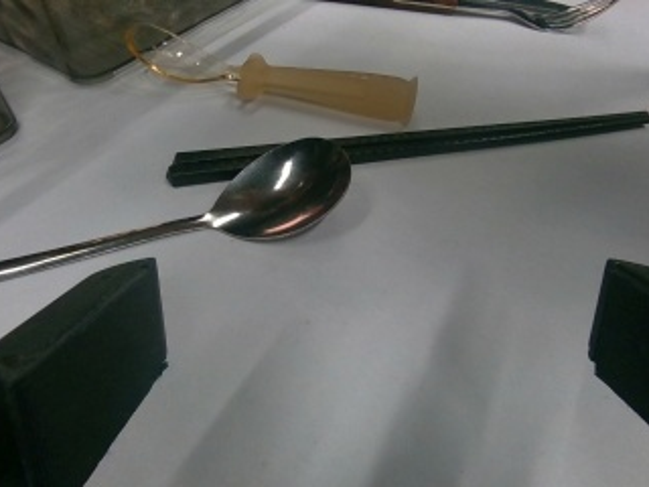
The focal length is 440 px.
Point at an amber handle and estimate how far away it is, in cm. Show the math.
Position in the image: (370, 96)
Edges: (241, 76), (413, 101)
Size in pixels = sqrt((413 - 241)^2 + (101 - 76)^2) = 174 px
True size: about 7.7 cm
Depth = focal length * true size / size in pixels = 440 * 7.7 / 174 = 19.5 cm
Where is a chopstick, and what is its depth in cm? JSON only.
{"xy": [211, 165], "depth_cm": 16.7}
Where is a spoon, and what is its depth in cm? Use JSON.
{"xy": [280, 195], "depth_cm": 15.2}
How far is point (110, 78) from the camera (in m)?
0.197
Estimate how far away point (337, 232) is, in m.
0.162
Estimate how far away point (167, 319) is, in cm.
13.3
